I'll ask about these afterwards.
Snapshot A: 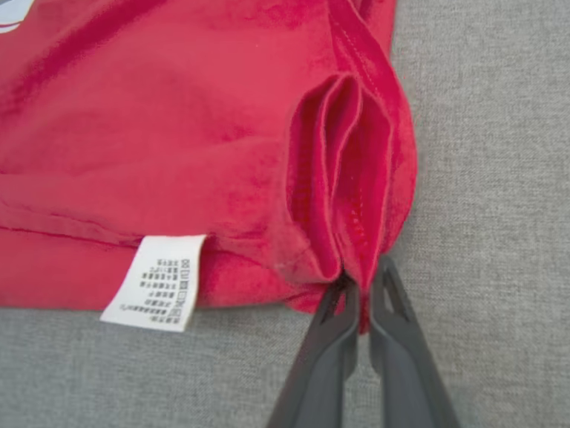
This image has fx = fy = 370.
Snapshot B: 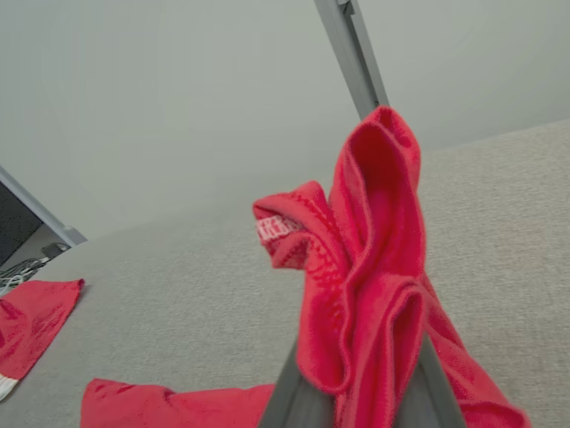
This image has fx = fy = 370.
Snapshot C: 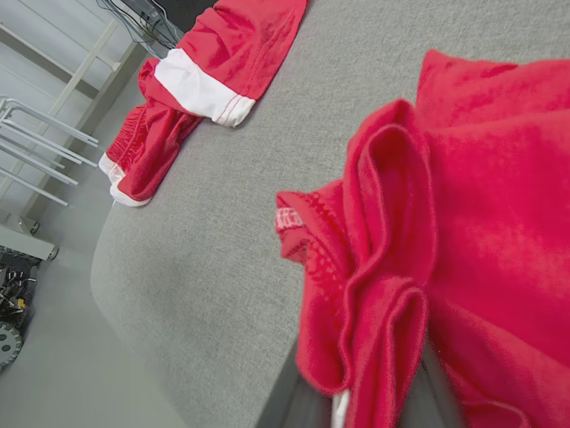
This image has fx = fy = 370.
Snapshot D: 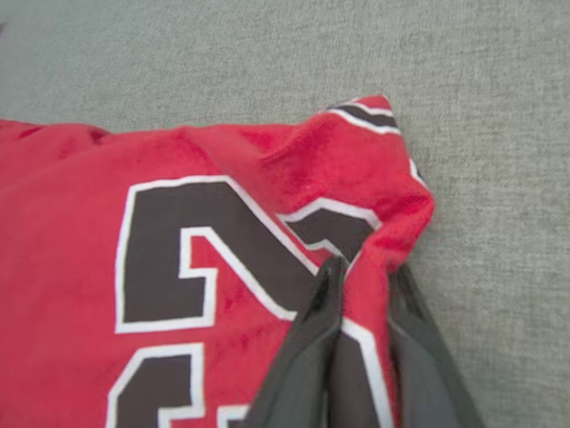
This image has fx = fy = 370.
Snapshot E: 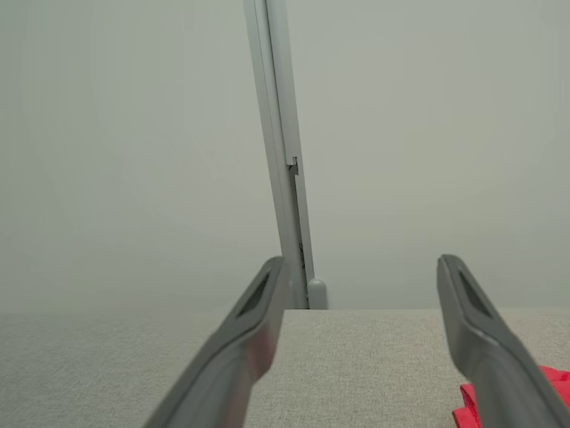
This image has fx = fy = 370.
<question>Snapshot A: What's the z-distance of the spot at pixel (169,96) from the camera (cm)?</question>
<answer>18.7 centimeters</answer>
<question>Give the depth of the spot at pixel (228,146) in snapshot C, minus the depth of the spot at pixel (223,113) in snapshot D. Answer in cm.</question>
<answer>13.6 centimeters</answer>
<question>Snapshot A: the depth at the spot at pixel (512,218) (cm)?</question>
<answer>11.6 centimeters</answer>
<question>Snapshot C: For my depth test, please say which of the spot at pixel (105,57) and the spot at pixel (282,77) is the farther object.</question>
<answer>The spot at pixel (105,57)</answer>
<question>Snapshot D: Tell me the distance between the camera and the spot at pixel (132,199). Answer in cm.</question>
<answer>13.2 centimeters</answer>
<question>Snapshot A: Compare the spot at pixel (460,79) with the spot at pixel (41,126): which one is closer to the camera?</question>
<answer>The spot at pixel (460,79)</answer>
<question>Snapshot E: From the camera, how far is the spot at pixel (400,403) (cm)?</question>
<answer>28.0 centimeters</answer>
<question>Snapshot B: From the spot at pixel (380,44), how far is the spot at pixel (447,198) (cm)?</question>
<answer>41.9 centimeters</answer>
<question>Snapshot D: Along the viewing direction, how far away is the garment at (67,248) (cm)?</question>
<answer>13.5 centimeters</answer>
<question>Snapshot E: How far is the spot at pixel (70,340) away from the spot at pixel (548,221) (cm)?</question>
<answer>75.5 centimeters</answer>
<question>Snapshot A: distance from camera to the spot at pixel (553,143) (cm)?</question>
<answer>12.1 centimeters</answer>
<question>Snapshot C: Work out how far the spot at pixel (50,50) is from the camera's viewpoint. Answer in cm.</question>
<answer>253.8 centimeters</answer>
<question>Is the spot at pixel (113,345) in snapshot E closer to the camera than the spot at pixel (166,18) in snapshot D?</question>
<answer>No</answer>
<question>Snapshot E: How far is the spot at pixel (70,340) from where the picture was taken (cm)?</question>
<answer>46.3 centimeters</answer>
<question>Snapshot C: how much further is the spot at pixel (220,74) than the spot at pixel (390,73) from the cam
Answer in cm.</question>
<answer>12.0 centimeters</answer>
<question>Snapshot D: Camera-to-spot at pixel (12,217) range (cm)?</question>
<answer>14.9 centimeters</answer>
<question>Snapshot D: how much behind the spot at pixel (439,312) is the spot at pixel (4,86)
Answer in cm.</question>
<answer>18.6 centimeters</answer>
